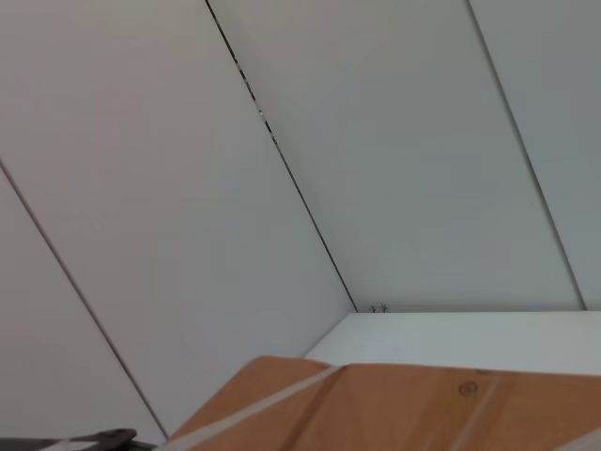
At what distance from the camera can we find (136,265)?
0.840 metres

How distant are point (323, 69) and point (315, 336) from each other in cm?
48.9

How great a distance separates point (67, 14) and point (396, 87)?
18.27 inches

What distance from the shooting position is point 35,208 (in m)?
0.753

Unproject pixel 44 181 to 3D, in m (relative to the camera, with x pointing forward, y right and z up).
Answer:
(0.764, -0.349, 0.060)

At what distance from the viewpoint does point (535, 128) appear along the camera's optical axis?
64.5cm

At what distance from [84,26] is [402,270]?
60.8 cm

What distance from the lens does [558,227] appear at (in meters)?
0.695

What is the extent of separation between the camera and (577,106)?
1.966 ft

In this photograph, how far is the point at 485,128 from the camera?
692mm

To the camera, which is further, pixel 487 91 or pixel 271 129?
pixel 271 129

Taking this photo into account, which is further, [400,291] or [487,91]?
[400,291]

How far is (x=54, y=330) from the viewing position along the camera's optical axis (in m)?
0.762

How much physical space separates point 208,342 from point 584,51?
65.9cm

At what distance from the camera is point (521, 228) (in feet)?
2.410

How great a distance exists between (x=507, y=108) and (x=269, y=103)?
43.5 cm

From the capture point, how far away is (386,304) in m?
1.039

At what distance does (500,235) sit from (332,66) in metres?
0.332

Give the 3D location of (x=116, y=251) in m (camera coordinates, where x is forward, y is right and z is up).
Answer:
(0.822, -0.273, -0.035)

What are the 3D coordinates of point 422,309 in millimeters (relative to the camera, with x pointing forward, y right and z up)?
(969, 196, -141)
